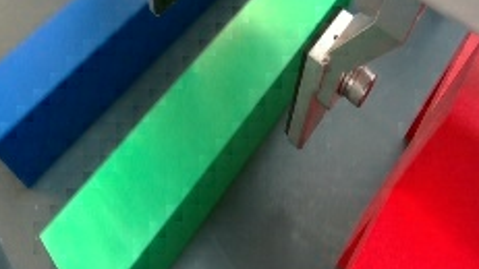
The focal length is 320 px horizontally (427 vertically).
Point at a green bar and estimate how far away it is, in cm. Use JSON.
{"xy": [117, 238], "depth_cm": 13.3}
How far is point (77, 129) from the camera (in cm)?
19.4
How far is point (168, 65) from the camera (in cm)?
21.8
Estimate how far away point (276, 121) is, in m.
0.19
